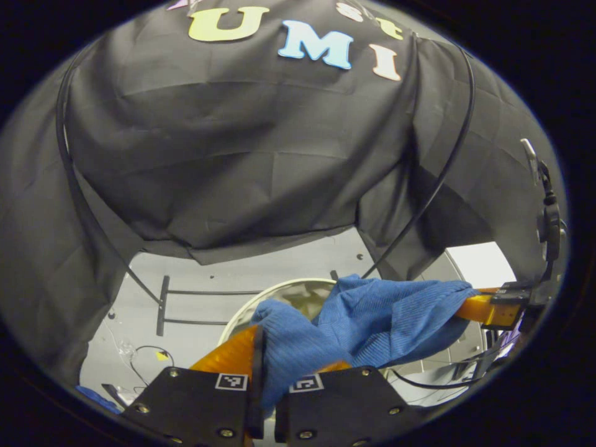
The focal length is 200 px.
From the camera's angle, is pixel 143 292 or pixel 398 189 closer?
pixel 143 292

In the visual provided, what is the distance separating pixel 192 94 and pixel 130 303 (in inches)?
43.40

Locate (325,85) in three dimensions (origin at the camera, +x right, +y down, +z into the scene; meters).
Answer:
(0.147, -0.689, 0.667)

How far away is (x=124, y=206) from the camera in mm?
674

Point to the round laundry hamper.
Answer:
(273, 292)

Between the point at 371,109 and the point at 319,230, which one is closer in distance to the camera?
the point at 371,109

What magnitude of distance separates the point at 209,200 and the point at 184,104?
51.8cm

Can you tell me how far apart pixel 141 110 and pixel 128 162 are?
0.25m

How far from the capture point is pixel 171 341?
57.4 centimetres

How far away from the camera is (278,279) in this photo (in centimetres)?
99.4

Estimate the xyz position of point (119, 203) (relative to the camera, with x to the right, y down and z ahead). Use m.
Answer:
(-0.834, -0.115, 0.648)

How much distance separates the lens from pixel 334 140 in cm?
88.3

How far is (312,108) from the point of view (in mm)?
733

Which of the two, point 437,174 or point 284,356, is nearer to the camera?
point 284,356

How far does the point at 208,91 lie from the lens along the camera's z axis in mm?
520

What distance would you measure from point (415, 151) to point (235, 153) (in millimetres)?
993

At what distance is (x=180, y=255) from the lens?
96.2 cm

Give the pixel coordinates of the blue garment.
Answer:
(372, 323)

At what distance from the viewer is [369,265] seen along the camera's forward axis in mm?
1169
